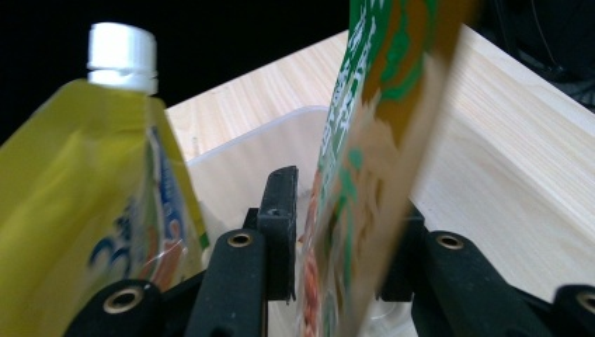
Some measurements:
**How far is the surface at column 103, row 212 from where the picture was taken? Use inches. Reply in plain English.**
From the viewpoint of this photo, the surface at column 103, row 212 is 3.7 inches away.

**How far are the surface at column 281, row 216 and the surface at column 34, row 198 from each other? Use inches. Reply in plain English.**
A straight line from the surface at column 281, row 216 to the surface at column 34, row 198 would be 2.3 inches long.

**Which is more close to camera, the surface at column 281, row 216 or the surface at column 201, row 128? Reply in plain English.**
Between the surface at column 281, row 216 and the surface at column 201, row 128, the lens is nearest to the surface at column 281, row 216.

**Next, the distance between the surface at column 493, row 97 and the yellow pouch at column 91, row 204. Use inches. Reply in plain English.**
The direct distance between the surface at column 493, row 97 and the yellow pouch at column 91, row 204 works out to 13.7 inches.

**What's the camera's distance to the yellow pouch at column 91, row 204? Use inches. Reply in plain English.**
From the viewpoint of this photo, the yellow pouch at column 91, row 204 is 3.5 inches away.

